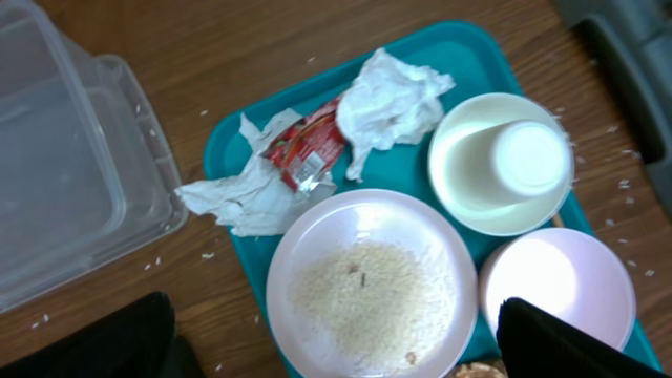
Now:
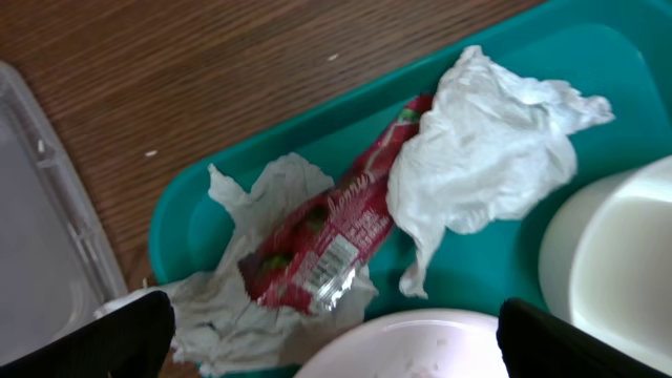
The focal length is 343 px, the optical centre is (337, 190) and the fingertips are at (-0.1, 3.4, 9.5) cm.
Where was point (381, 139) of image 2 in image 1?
[336, 97]
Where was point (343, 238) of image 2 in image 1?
[316, 154]
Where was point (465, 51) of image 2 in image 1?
[377, 50]
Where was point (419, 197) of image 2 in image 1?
[354, 120]
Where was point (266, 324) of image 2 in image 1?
[270, 206]
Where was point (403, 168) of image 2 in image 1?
[344, 103]
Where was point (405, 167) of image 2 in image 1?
[345, 103]
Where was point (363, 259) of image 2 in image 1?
[328, 168]
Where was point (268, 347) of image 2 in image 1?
[271, 221]
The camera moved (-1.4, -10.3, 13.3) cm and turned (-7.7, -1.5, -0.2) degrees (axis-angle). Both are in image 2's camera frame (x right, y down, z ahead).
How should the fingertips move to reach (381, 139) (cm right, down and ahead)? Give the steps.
Same point in image 1: (336, 97)
Lens distortion: small
Without the rotation = (336, 97) rotated by (7.7, 1.5, 0.2) degrees = (346, 45)
Parallax in y = 45 - 139 = -94 px
Pixels from centre = 45 - 190 = -145 px
Depth = (focal length * move down - pixels from centre * move ahead) / parallax = (343 * (-10.3) - (-145) * 13.3) / (-94) = (-3532.9 - (-1928.5)) / (-94) = -1604.4 / (-94) = 17.1 cm
Right of the camera = (x - centre x) * depth / focal length = (381 - 337) * 17.1 / 343 = 2.2 cm
Down from the camera = (y - centre y) * depth / focal length = (139 - 190) * 17.1 / 343 = -2.5 cm
Offset = (right, down, depth) - fingertips = (2.2, -2.5, 17.1) - (-0.1, 3.4, 9.5) = (2.3, -5.9, 7.6) cm
Between the fingers? no
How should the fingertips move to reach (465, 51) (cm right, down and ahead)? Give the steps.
Same point in image 1: (377, 50)
Lens distortion: small
Without the rotation = (377, 50) rotated by (7.7, 1.5, 0.2) degrees = (390, -8)
Parallax in x = 390 - 465 = -75 px
Pixels from centre = 390 - 337 = 53 px
Depth = (focal length * move right - pixels from centre * move ahead) / parallax = (343 * (-1.4) - 53 * 13.3) / (-75) = (-480.2 - 704.9) / (-75) = -1185.1 / (-75) = 15.8 cm
Right of the camera = (x - centre x) * depth / focal length = (465 - 337) * 15.8 / 343 = 5.9 cm
Down from the camera = (y - centre y) * depth / focal length = (51 - 190) * 15.8 / 343 = -6.4 cm
Offset = (right, down, depth) - fingertips = (5.9, -6.4, 15.8) - (-0.1, 3.4, 9.5) = (6.0, -9.8, 6.3) cm
Between the fingers? no
